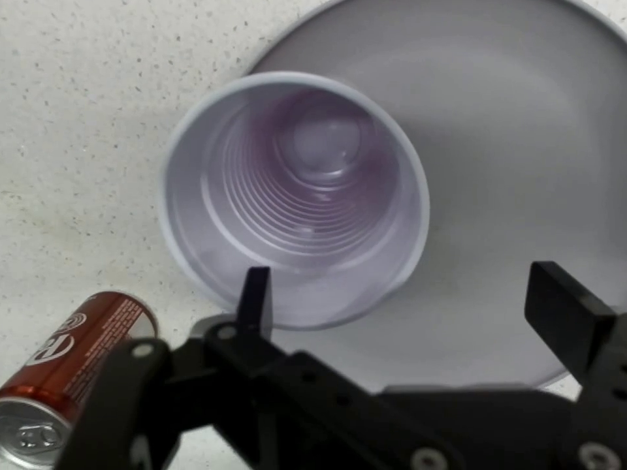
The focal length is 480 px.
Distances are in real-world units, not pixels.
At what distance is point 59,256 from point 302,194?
0.586 feet

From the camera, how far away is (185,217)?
0.588 feet

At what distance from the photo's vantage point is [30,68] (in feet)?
0.892

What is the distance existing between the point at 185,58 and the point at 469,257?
20.0cm

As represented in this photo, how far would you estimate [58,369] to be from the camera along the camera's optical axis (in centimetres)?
25.8

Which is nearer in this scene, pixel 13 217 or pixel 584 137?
pixel 584 137

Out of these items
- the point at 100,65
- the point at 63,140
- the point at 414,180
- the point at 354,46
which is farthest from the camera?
the point at 63,140

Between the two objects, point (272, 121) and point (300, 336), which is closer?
point (272, 121)

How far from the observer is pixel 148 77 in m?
0.267

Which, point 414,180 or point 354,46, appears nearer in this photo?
point 414,180

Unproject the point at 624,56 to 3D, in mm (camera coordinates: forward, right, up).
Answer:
(230, 150, 86)

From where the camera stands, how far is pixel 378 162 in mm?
269

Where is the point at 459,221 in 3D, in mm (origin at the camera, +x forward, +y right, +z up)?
(280, 86, 8)

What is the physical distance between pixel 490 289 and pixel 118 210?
0.239 meters

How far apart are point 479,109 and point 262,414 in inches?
8.34

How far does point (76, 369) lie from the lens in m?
0.263

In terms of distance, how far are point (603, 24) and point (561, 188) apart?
84 mm

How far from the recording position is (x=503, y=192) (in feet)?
0.886

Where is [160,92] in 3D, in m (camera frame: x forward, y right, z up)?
(0.269, -0.087, 0.081)

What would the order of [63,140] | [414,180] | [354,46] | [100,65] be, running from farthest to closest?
1. [63,140]
2. [100,65]
3. [354,46]
4. [414,180]

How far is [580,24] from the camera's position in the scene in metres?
0.227

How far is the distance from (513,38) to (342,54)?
0.084m

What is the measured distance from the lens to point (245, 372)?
97 mm
